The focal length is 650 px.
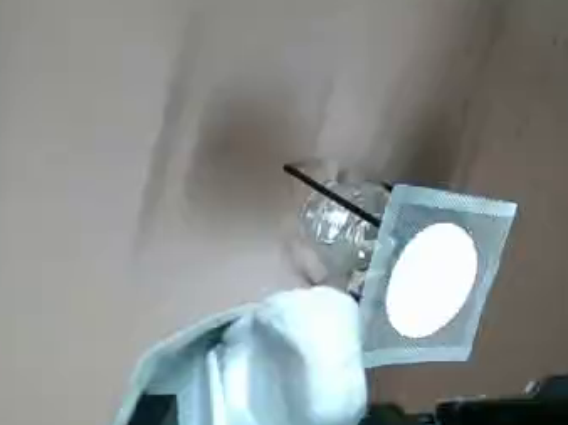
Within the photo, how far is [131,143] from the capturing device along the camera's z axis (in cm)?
43.4

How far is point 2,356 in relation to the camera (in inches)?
16.74

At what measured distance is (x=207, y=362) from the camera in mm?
172

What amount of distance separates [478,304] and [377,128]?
0.166 metres

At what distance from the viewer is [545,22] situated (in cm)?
61.9

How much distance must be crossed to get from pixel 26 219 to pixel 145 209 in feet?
0.253

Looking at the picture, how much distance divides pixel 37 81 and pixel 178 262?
15.8cm

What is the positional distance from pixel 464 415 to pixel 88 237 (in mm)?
319

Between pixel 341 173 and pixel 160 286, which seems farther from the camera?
pixel 341 173

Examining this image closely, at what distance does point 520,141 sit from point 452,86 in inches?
4.68

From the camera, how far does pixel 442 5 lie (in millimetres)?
545

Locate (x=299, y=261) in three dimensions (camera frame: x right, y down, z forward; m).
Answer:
(0.014, 0.040, 0.534)

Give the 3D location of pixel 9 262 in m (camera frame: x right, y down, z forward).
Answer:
(-0.170, 0.031, 0.412)

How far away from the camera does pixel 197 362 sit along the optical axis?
0.171m

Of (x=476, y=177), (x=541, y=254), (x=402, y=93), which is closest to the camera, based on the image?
(x=402, y=93)

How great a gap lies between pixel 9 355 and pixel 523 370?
0.574 meters

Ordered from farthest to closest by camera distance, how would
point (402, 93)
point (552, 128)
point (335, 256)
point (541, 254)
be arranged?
point (541, 254)
point (552, 128)
point (402, 93)
point (335, 256)

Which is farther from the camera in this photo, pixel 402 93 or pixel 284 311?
pixel 402 93

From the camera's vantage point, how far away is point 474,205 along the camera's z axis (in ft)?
1.492

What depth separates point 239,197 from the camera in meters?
0.489

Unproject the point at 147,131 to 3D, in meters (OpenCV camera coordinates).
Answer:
(-0.090, -0.054, 0.438)

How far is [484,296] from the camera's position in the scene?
18.97 inches

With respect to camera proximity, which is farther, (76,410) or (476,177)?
(476,177)
